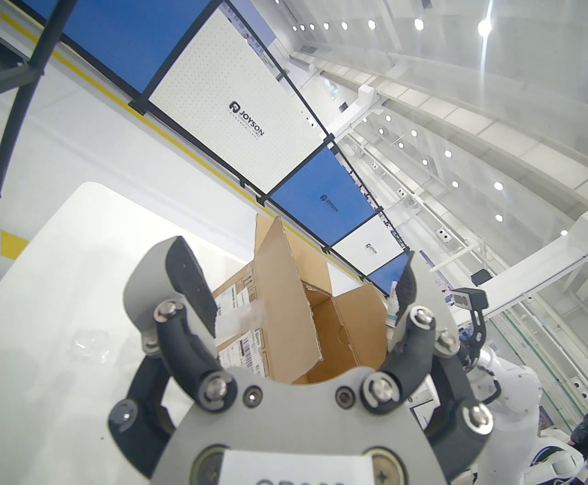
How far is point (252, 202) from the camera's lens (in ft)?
8.825

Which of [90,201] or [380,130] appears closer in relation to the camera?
[90,201]

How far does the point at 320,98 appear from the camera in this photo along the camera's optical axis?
787.6 cm

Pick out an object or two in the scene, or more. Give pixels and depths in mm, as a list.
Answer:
- box [280, 294]: 321 mm

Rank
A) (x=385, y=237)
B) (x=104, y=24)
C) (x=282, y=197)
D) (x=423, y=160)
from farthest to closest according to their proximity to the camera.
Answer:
1. (x=423, y=160)
2. (x=385, y=237)
3. (x=282, y=197)
4. (x=104, y=24)

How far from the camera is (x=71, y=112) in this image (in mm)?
1278

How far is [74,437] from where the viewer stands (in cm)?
21.9

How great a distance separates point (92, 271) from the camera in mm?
340

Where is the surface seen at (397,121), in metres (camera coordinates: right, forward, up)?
(3.552, 7.822, 4.425)

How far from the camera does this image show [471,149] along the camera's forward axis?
616.4 cm

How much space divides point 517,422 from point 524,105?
7.155m

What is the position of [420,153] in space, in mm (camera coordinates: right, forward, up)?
(4401, 7864, 3278)

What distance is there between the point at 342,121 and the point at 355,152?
124.4 cm

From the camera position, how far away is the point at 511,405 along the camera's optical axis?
0.347 metres

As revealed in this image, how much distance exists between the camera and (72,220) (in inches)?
14.08

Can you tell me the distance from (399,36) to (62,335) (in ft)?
29.176

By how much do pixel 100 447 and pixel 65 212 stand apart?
14.22 inches

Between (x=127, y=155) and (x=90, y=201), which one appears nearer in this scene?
(x=90, y=201)
